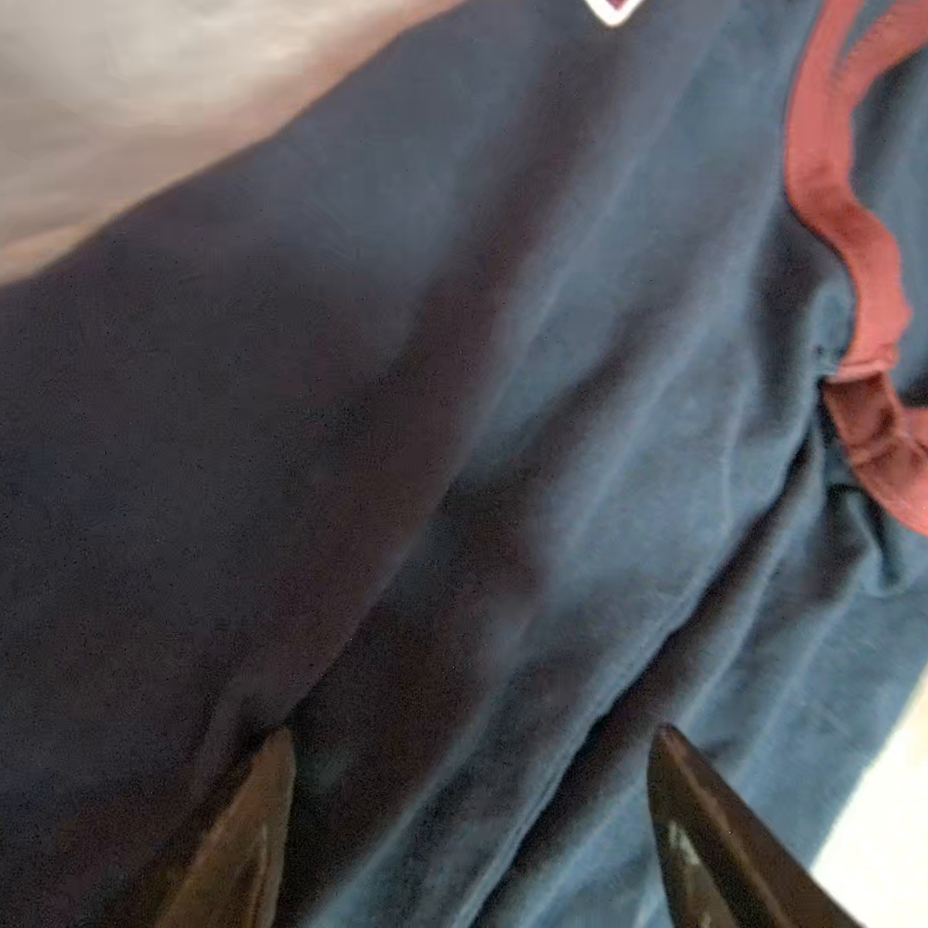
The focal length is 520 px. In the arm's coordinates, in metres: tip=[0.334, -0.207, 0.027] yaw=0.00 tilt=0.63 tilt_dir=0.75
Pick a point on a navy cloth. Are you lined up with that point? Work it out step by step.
Navy cloth: pixel (111, 516)
Spot straight below the gripper: (428, 719)
Offset right in the picture ~ -0.054 m
Offset up in the picture ~ 0.042 m
Picture right, in the arm's axes = (cos(yaw), sin(yaw)) = (cos(0.00), sin(0.00)) = (1.000, 0.000)
Picture up, in the arm's axes = (-sin(yaw), cos(yaw)) = (0.000, 1.000)
Move = offset right * picture right + offset up * picture up = -0.054 * (1.000, 0.000) + 0.042 * (0.000, 1.000) = (-0.054, 0.042) m
New position = tip + move = (0.334, -0.207) + (-0.054, 0.042) = (0.280, -0.165) m
Length of the move = sqrt((-0.054)**2 + 0.042**2) = 0.068 m
Lined up (within 0.02 m)? 0.068 >= 0.02, so no
